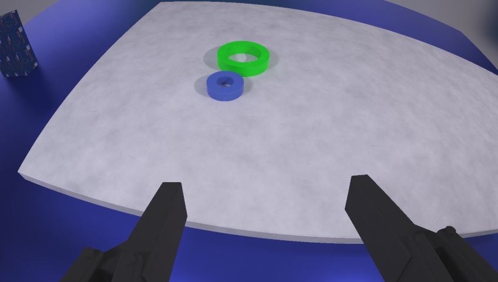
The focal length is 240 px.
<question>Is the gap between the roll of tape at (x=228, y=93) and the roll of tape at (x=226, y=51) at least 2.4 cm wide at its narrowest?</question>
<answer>no</answer>
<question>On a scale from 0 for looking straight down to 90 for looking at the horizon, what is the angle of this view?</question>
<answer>roughly 39 degrees</answer>
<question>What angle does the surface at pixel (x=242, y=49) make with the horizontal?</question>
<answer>roughly 90 degrees</answer>
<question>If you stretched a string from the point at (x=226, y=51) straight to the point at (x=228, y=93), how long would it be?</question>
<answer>roughly 13.9 cm</answer>
